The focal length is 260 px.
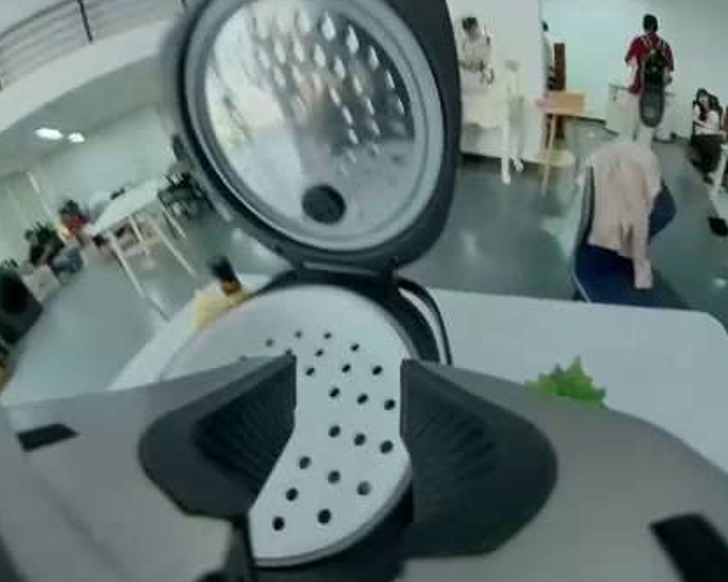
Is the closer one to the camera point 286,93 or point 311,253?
point 286,93

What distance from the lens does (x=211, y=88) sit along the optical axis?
17.2 centimetres

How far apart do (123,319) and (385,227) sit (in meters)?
2.726

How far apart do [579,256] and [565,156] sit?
73.65 inches

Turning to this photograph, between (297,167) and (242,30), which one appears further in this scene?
(297,167)

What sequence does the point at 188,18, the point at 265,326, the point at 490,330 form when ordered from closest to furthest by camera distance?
1. the point at 188,18
2. the point at 265,326
3. the point at 490,330

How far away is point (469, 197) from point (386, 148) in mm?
2326

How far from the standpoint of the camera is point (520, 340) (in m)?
0.401

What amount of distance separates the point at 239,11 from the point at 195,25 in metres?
0.045

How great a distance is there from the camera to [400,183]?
0.659 ft

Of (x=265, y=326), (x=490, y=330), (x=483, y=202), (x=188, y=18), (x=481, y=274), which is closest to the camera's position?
(x=188, y=18)

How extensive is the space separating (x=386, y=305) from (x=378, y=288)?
0.026 metres

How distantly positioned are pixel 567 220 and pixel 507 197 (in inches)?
21.75

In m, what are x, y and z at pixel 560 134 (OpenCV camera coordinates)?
(2.789, -2.031, 2.777)

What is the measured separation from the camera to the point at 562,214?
1.778 m

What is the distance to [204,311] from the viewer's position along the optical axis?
481 mm

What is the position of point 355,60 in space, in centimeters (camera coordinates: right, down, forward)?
(-0.5, -15.2, 13.5)

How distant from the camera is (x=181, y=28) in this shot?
12.0 cm

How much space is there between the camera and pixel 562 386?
26.1 centimetres

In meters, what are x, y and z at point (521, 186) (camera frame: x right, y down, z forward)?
(1.500, -0.919, 2.148)

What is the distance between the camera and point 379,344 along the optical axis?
227 millimetres

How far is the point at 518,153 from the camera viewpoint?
2.271 meters

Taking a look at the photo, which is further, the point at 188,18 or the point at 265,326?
the point at 265,326
